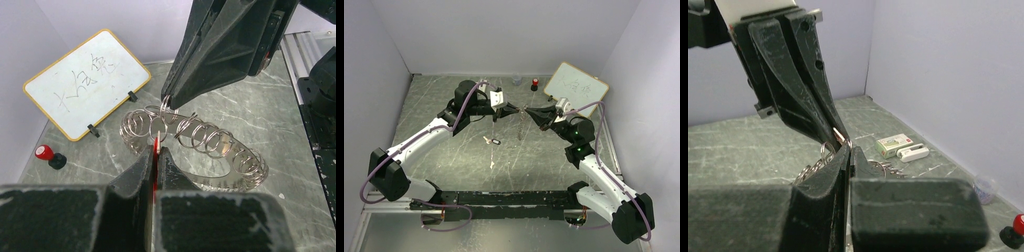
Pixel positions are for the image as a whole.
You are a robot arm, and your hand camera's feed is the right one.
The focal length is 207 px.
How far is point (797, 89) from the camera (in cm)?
17.2
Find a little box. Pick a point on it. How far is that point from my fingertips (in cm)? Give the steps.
Where the fingertips would meet: at (855, 147), depth ≈ 14.9 cm
Little box: at (893, 145), depth ≈ 64.1 cm
Ahead = object depth - fingertip depth = 64.1 - 14.9 = 49.2 cm
Right of the fingertips ≈ 10.9 cm
Down from the fingertips ≈ 4.9 cm
Distance = √(ahead² + right² + down²) = √(49.2² + 10.9² + 4.9²) = 50.6 cm
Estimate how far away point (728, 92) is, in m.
0.70
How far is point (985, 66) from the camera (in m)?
0.54
